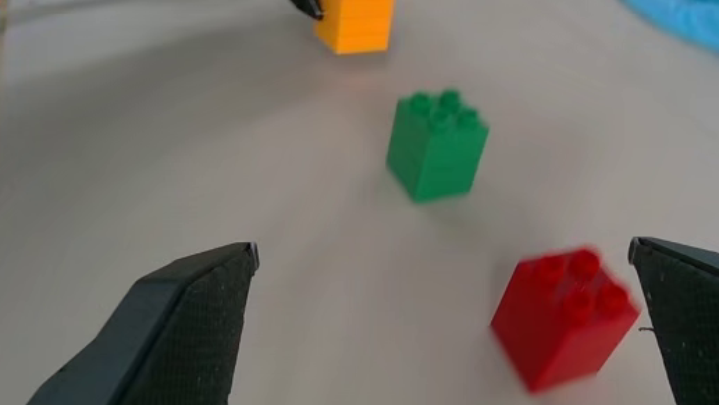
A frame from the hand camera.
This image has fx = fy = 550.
Check whether the width of the green cube near (437, 141) is under 3.1 centimeters. True or false?
false
What would you say the width of the red cube near (563, 315) is? No need to be exact.
Looks like 5 centimeters.
So how far away from us is the red cube near (563, 315) in this picture? No need to be exact.
Somewhere near 18 centimeters.
What is the distance between the green cube near (437, 141) and the red cube near (563, 315), measured point to point? No need to be exact.
Approximately 10 centimeters.
